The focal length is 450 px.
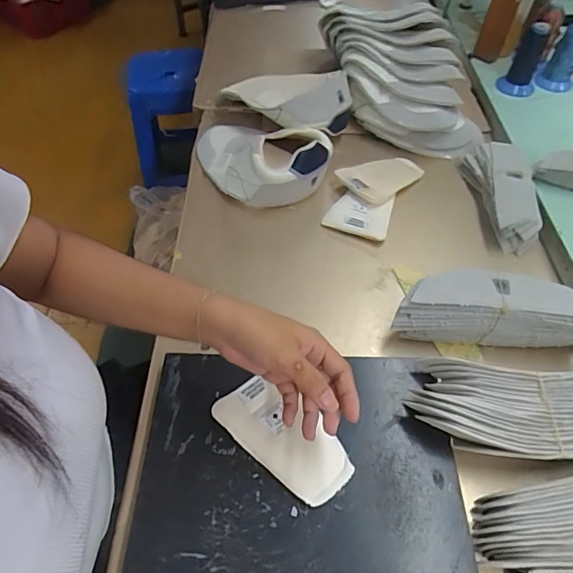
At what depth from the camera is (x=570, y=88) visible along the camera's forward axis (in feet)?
2.770

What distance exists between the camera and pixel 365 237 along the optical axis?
0.637 m

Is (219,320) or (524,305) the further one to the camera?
(524,305)

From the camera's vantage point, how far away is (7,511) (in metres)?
0.236

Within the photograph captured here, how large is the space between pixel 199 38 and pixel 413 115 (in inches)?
77.39

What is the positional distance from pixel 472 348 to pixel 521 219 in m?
0.203

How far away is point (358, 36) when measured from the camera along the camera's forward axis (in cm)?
77.3

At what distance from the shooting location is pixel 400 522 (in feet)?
1.324

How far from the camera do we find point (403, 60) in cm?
74.3

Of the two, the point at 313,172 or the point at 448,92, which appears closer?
the point at 313,172

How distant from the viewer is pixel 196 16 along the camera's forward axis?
7.413 ft

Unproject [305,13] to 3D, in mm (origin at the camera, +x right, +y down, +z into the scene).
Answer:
(45, -651, 1066)

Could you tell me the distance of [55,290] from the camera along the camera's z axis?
0.411m

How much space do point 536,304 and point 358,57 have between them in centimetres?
51.5

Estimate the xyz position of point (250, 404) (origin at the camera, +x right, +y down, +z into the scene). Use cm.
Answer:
(-3.6, 12.0, 45.5)

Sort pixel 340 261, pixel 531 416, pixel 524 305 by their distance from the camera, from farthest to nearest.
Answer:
pixel 340 261, pixel 524 305, pixel 531 416

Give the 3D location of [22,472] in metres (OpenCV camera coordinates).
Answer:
(-0.146, 0.103, 0.247)

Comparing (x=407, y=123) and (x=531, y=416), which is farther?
(x=407, y=123)

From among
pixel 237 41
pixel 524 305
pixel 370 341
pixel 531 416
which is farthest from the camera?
pixel 237 41

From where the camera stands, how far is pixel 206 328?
1.252 ft

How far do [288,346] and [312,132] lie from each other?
43.8cm

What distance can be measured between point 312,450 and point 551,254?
1.449 ft

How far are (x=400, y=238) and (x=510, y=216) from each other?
0.148m
